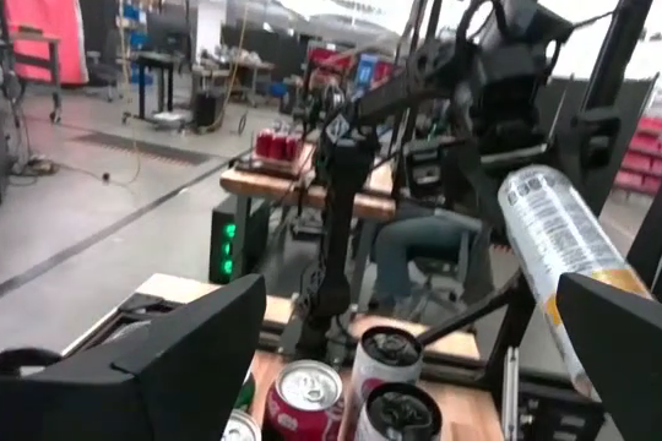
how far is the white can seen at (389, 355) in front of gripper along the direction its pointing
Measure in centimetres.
17.8cm

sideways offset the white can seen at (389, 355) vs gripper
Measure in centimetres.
left 0.2cm

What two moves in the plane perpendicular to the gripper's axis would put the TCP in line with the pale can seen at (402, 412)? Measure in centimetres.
right 0.6cm; down 16.5cm

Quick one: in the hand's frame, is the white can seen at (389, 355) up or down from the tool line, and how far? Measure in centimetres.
down 16.2cm

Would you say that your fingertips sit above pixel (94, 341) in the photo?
yes

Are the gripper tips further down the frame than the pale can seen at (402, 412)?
no

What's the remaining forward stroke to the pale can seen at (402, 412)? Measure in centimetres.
12.0cm

